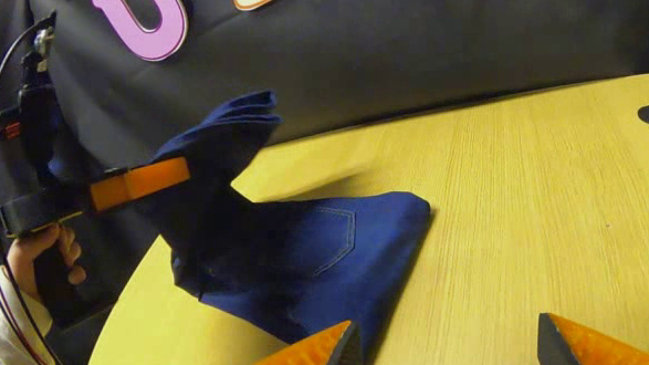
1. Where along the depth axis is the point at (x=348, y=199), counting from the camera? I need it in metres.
0.472 metres
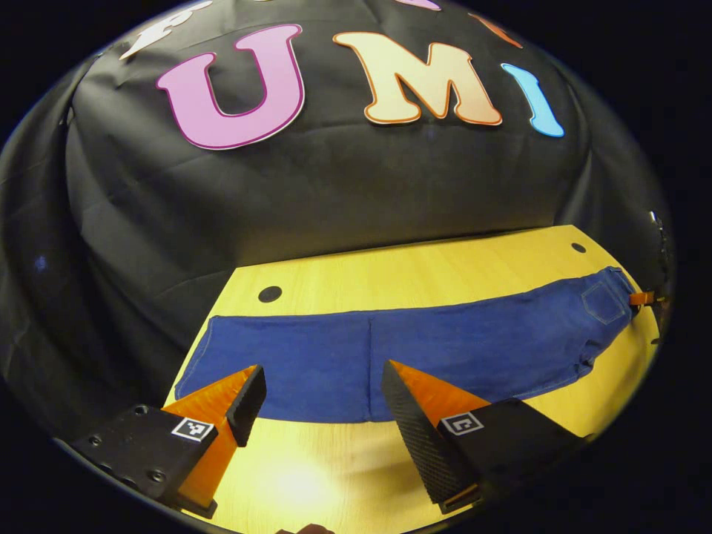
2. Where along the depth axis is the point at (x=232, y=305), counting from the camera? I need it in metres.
0.458 metres
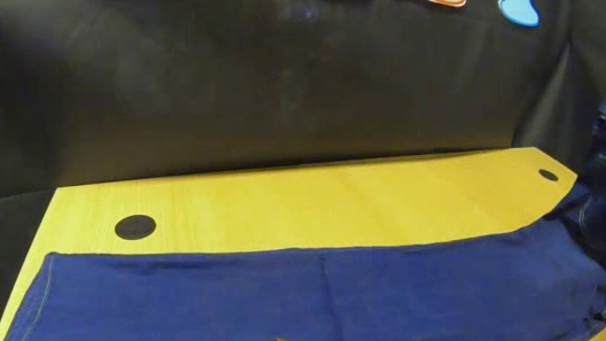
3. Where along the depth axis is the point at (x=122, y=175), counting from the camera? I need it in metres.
0.498 metres
